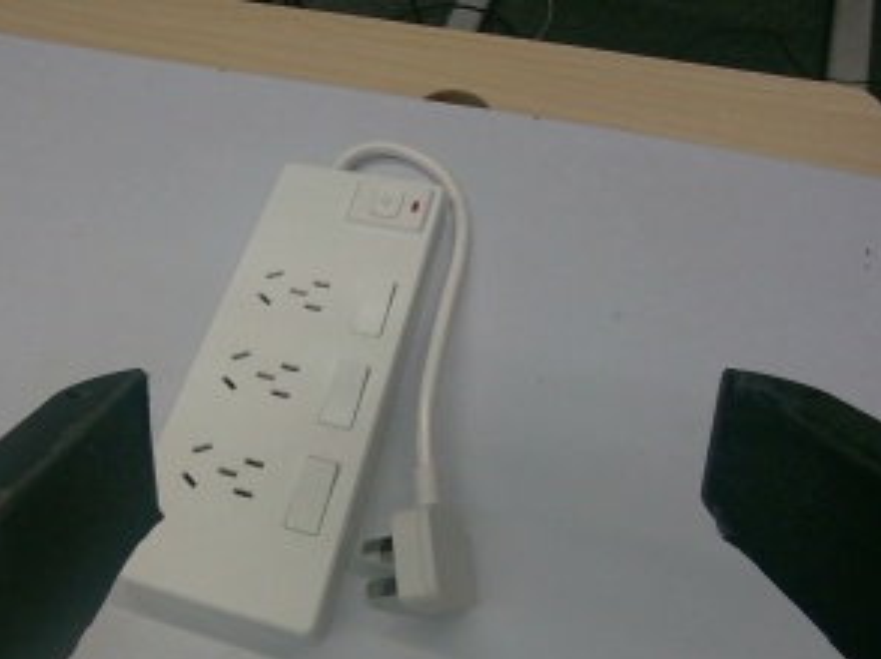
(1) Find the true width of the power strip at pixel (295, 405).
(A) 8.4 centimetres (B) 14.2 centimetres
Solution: A
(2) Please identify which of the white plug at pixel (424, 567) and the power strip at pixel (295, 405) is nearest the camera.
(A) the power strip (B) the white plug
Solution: B
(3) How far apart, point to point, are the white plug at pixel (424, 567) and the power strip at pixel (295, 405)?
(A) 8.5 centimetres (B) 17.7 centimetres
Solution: A
